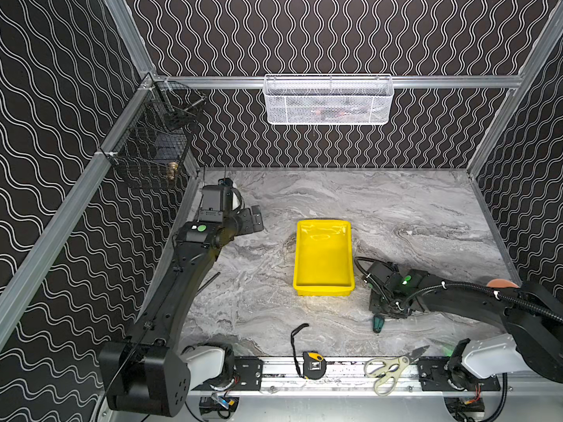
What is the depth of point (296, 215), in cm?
108.4
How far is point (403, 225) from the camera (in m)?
1.061
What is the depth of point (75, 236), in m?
0.659
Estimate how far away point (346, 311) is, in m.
0.869
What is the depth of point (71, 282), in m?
0.644
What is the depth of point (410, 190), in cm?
117.3
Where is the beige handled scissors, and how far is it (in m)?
(386, 371), 0.759 m
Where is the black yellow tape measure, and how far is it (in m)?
(314, 364), 0.747 m
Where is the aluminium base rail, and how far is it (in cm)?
(393, 374), 75.5 cm
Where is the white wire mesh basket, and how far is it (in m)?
(341, 97), 0.612 m
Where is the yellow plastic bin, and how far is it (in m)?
(324, 262), 0.971 m
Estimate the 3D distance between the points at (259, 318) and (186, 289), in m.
0.432
